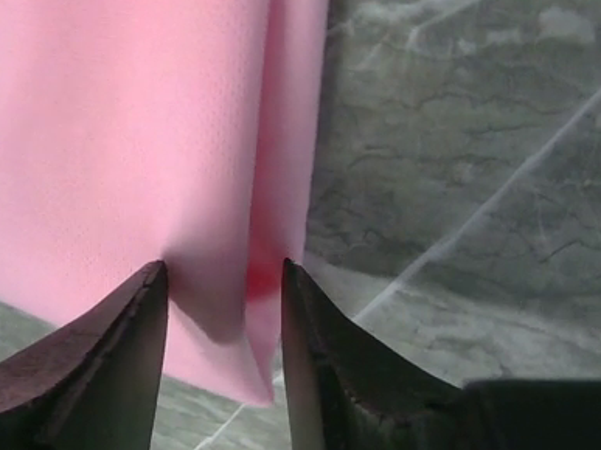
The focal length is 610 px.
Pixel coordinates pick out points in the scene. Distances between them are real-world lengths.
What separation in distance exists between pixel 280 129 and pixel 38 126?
66mm

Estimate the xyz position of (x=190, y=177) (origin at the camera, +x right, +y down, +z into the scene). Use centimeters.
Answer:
(-2.5, -1.1, 13.7)

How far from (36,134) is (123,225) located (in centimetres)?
3.2

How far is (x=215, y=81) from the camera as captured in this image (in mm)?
121

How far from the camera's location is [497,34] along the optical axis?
0.350 feet

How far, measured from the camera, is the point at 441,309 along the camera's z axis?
15.3 centimetres

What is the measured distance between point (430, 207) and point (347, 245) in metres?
0.025

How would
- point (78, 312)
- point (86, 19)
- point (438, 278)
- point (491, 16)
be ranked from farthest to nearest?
point (78, 312)
point (438, 278)
point (86, 19)
point (491, 16)

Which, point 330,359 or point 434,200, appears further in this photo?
point 434,200

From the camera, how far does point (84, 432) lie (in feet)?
0.250

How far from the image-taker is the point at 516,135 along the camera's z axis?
11.7cm

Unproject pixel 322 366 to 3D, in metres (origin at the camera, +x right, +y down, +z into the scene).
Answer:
(0.003, 0.019, 0.085)

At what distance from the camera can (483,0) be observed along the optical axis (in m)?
0.104

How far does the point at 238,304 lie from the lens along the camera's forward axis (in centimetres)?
15.3

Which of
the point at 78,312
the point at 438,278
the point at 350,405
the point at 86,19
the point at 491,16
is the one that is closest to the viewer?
the point at 350,405

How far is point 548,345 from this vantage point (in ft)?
0.486

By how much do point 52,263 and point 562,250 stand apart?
137 millimetres

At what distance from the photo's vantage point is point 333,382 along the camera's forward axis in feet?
0.259

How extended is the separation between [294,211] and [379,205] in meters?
0.019

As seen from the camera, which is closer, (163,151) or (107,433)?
(107,433)

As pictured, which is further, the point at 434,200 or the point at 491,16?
the point at 434,200

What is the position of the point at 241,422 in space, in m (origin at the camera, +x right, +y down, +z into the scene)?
(-0.022, 0.073, 0.227)
